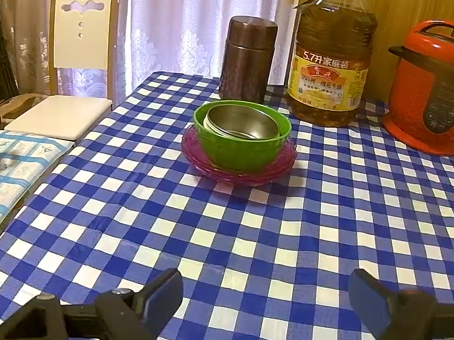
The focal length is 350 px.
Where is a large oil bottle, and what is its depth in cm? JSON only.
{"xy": [331, 50], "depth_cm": 64.1}
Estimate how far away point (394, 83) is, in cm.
72.8
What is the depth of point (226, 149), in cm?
47.6
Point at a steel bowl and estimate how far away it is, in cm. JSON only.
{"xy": [241, 122], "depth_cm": 55.2}
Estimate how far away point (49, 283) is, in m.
0.329
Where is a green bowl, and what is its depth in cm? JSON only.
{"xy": [242, 149], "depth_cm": 47.4}
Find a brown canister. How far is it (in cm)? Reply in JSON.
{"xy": [247, 59], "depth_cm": 72.2}
